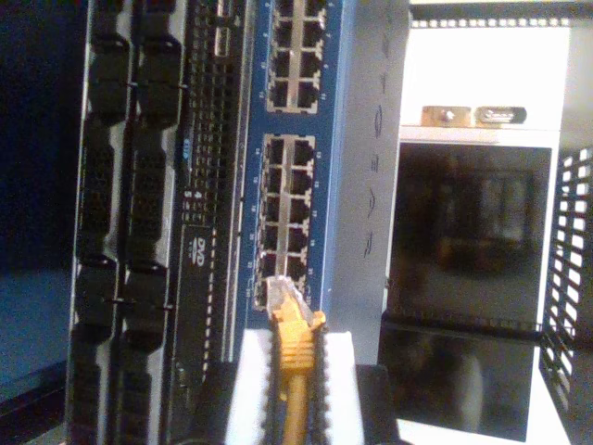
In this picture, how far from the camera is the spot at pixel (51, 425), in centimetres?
41.5 centimetres
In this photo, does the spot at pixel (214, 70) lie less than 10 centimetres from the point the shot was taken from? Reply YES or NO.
NO
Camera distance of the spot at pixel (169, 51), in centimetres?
27.4 centimetres
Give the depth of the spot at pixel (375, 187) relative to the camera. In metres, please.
0.392 metres
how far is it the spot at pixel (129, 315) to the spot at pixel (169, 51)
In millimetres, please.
133 millimetres
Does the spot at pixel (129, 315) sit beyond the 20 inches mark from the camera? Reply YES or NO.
NO
